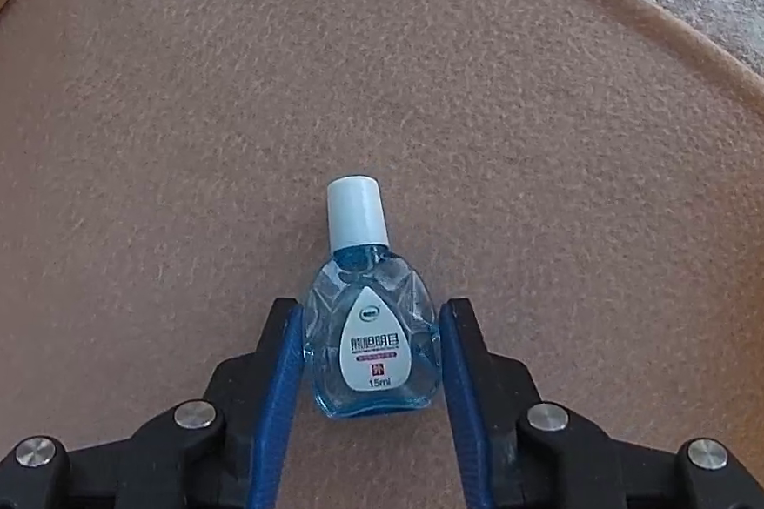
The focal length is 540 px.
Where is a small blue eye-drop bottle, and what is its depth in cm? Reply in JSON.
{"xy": [369, 316], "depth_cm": 11.1}
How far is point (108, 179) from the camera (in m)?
0.146
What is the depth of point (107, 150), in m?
0.149
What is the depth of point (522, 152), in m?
0.140
